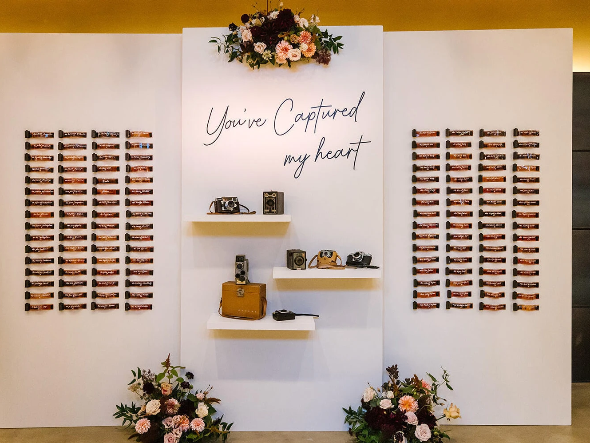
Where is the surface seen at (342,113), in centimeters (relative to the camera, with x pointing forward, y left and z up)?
(321, -36, 83)

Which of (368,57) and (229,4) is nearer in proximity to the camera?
(368,57)

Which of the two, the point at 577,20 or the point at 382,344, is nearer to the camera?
the point at 382,344

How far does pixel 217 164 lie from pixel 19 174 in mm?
1612

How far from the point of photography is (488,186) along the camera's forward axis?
3.35 meters

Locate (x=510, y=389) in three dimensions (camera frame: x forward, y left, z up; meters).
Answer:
(3.33, -1.72, -1.34)

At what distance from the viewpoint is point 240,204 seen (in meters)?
3.19

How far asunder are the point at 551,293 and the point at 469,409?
1140 mm

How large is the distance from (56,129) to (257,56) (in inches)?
67.8

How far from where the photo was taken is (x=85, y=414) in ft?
10.8

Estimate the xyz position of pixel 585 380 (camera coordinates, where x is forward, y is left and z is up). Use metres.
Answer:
(4.11, -2.85, -1.56)

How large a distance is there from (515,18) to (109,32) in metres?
4.11

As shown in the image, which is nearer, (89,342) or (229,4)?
(89,342)

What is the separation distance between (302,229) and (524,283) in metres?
1.82

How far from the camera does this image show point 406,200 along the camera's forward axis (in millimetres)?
3361

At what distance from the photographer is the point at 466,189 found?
3.34 metres

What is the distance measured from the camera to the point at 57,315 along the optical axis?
3.30m

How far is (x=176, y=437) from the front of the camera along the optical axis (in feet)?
9.39

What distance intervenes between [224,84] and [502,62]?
87.5 inches

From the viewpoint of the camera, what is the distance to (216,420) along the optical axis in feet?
10.3

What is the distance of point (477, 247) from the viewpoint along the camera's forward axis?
336 centimetres
